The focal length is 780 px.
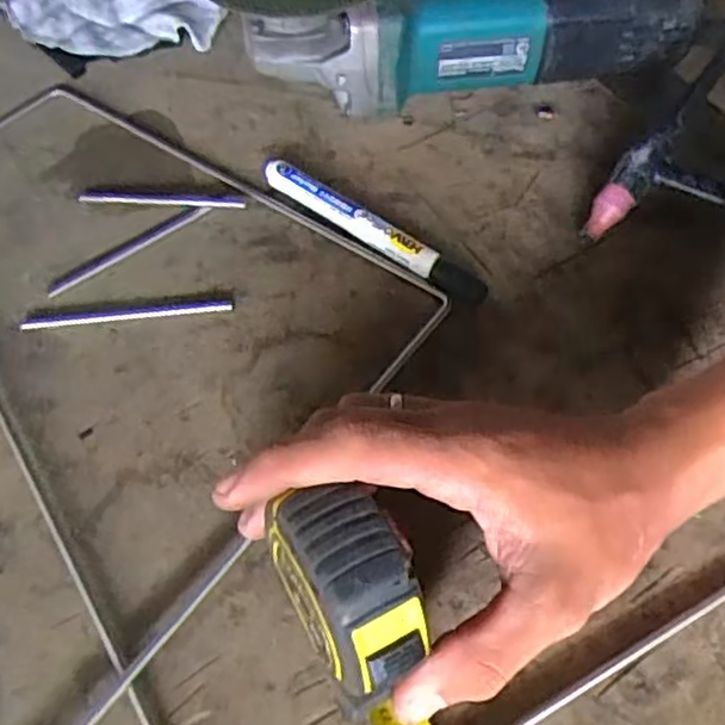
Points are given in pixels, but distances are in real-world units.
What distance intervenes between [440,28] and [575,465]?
0.897ft

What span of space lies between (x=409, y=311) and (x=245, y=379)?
0.09 meters

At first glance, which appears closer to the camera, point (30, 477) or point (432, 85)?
point (30, 477)

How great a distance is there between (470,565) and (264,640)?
0.08 metres

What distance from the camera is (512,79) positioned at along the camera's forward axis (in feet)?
1.51

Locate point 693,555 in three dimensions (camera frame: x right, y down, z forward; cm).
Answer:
(13.1, 7.6, 30.5)

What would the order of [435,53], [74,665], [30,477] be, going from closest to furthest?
[74,665] < [30,477] < [435,53]

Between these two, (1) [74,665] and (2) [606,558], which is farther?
(1) [74,665]

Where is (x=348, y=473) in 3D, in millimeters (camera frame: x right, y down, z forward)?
(-4, 36, 252)

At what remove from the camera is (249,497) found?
0.25m

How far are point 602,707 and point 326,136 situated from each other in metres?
0.34

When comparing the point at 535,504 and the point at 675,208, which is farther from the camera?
the point at 675,208

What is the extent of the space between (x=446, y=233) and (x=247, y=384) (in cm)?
13.5

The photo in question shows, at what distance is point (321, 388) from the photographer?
1.180 ft

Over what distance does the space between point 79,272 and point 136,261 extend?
0.03 meters

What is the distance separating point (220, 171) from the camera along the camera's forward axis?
1.464 feet

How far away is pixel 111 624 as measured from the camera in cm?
29.8

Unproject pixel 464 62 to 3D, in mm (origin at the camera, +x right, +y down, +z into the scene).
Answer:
(59, -172, 444)

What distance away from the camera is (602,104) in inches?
18.69

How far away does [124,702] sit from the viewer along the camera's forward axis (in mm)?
281

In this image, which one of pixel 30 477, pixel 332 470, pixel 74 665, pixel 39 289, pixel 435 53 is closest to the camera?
pixel 332 470

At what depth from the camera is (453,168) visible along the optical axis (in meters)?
0.44

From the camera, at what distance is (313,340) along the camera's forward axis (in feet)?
1.23
